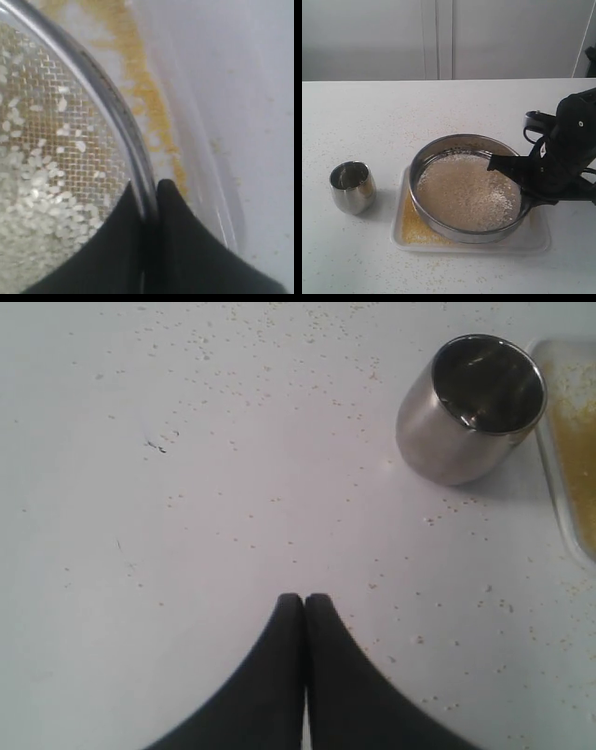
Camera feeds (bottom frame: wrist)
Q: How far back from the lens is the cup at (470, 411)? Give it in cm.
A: Approx. 30.1 centimetres.
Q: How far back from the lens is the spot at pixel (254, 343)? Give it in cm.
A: Approx. 34.0 centimetres.
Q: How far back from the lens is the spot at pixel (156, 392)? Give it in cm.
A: Approx. 31.6 centimetres.
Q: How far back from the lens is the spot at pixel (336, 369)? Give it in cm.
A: Approx. 33.9 centimetres.
